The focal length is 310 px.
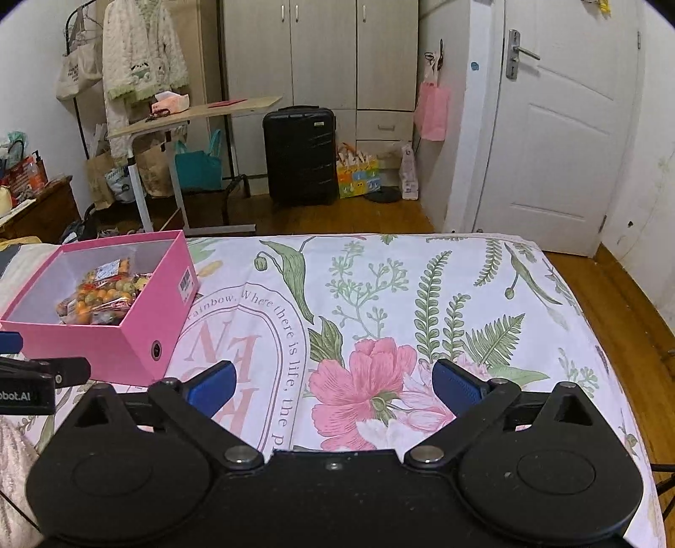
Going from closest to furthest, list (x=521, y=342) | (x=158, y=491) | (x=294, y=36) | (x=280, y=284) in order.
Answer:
(x=158, y=491) → (x=521, y=342) → (x=280, y=284) → (x=294, y=36)

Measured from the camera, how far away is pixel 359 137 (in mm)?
1648

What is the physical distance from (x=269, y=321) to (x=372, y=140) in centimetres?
156.7

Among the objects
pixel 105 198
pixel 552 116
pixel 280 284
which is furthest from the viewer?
pixel 105 198

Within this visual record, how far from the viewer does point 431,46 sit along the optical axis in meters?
1.165

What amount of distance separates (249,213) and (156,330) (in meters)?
1.376

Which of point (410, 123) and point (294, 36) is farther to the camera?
point (410, 123)

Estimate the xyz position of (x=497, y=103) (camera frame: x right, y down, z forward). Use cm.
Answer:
(65.3, -74.7, 95.4)

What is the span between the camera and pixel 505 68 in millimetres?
852

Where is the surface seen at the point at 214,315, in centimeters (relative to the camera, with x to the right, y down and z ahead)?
(-17.1, 3.4, 43.6)

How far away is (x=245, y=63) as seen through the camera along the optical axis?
1.279 metres

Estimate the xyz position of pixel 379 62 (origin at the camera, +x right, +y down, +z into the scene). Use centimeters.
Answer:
(25.4, -124.4, 136.2)

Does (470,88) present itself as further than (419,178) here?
No

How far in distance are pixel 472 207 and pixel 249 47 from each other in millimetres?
1373

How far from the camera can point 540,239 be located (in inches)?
51.10

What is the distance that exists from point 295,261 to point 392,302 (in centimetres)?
18.2

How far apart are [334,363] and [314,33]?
166.1 centimetres

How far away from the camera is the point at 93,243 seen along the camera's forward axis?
430 mm

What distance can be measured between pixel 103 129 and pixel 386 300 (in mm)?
1943

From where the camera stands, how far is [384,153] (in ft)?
5.567

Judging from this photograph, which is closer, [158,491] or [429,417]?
[158,491]

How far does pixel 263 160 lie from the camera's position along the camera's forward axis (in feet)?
5.404

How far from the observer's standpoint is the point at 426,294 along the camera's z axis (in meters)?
0.454
